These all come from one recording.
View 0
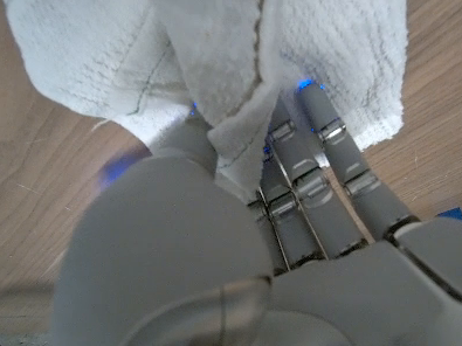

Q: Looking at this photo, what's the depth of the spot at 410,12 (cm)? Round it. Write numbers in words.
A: eleven centimetres
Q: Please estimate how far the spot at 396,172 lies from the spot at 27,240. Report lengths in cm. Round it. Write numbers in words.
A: thirty-four centimetres
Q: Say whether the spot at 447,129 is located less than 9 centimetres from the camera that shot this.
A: no
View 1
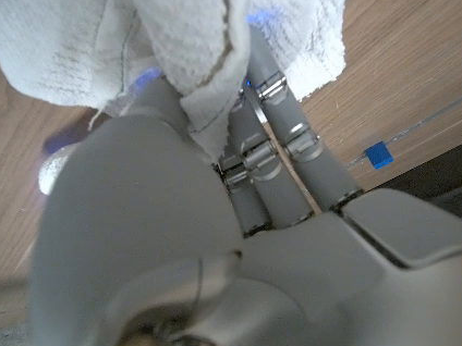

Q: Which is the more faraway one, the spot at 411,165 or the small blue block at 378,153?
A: the spot at 411,165
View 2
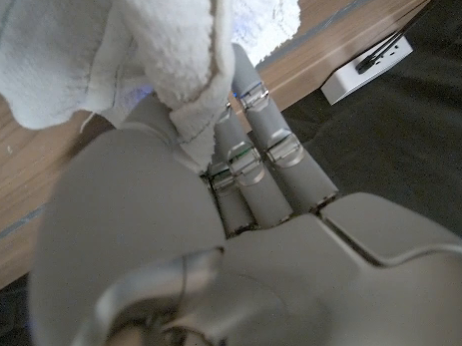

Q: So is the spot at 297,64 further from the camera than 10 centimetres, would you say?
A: yes
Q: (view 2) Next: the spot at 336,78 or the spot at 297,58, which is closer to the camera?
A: the spot at 297,58
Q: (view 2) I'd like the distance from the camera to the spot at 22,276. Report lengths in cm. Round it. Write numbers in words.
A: forty-five centimetres
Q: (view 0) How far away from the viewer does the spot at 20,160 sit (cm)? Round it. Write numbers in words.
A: eighteen centimetres
